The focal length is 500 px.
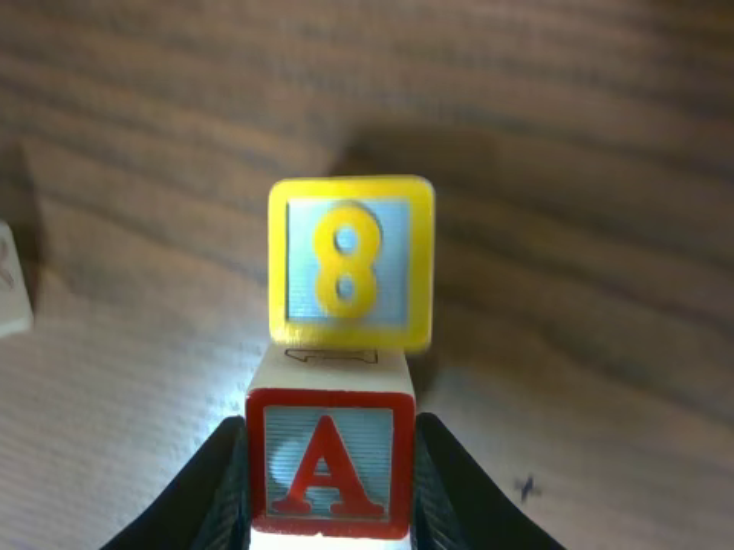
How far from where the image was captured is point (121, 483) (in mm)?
131

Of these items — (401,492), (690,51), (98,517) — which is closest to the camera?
(401,492)

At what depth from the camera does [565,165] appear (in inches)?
4.38

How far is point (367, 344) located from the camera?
0.298 ft

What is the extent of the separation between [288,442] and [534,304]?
0.063 m

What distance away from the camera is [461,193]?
4.49 inches

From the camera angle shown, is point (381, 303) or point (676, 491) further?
point (676, 491)

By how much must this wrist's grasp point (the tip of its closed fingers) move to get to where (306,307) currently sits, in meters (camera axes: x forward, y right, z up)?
(-0.005, -0.002, 0.028)

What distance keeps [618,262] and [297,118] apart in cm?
7.9

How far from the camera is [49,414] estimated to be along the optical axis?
0.132 metres

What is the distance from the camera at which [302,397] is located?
82 mm

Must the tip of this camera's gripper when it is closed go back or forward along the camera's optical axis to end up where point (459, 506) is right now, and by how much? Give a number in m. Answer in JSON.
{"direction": "back", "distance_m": 0.031}

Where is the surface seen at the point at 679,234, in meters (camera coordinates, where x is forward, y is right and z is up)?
(0.110, 0.065, 0.009)

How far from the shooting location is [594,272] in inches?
4.43

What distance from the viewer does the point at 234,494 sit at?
0.254ft

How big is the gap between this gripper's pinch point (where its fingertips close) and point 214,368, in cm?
4.4

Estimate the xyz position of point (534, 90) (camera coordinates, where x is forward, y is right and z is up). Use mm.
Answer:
(111, 36, 40)

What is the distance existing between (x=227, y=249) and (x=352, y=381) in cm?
5.4

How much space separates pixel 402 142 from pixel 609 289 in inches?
2.19

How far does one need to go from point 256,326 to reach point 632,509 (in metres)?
0.096

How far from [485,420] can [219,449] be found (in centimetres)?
6.5

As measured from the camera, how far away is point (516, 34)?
11.0 centimetres

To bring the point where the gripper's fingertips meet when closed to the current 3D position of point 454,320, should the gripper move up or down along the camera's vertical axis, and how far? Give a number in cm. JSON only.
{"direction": "up", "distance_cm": 2.4}

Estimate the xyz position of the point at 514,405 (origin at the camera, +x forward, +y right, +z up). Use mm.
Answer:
(117, 33, -30)

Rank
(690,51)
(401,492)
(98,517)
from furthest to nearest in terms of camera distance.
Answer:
(98,517) → (690,51) → (401,492)

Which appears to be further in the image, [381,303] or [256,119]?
[256,119]

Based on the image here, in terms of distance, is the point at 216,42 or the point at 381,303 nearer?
the point at 381,303
